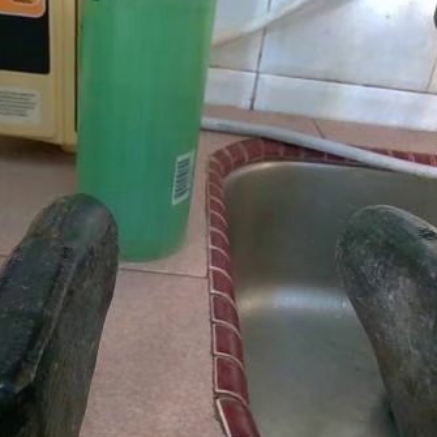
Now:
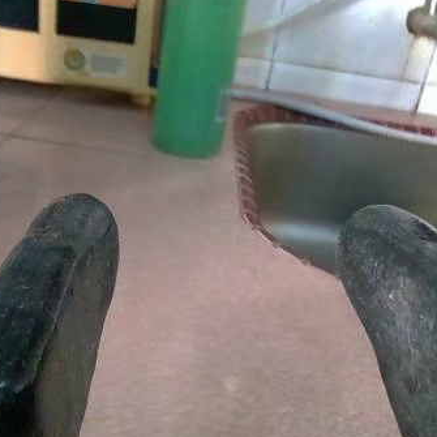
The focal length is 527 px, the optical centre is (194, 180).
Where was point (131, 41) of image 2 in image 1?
[43, 67]
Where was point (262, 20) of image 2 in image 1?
[242, 20]
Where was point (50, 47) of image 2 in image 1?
out of view
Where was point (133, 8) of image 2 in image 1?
[42, 17]
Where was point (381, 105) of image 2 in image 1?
[401, 125]
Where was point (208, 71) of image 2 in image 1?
[153, 126]
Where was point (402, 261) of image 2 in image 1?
on the gripper
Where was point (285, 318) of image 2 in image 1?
out of view
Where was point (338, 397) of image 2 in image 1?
out of view
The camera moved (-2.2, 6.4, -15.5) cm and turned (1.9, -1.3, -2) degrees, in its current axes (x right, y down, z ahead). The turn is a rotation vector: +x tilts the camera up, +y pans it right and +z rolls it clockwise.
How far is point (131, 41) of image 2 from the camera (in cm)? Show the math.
In image 1: (43, 67)
Lens distortion: small
With the camera's turn undone = (43, 67) rotated by (-1.9, 1.3, 2) degrees = (60, 81)
Parallax in x = 60 - 131 = -71 px
Pixels from centre = 60 - 194 = -134 px
Depth = (focal length * move right - pixels from centre * move ahead) / parallax = (527 * (-2.2) - (-134) * (-15.5)) / (-71) = (-1159.4 - 2077) / (-71) = -3236.4 / (-71) = 45.6 cm
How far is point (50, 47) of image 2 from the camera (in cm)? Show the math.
In image 1: out of view, so can't triangulate
Depth: about 46.4 cm
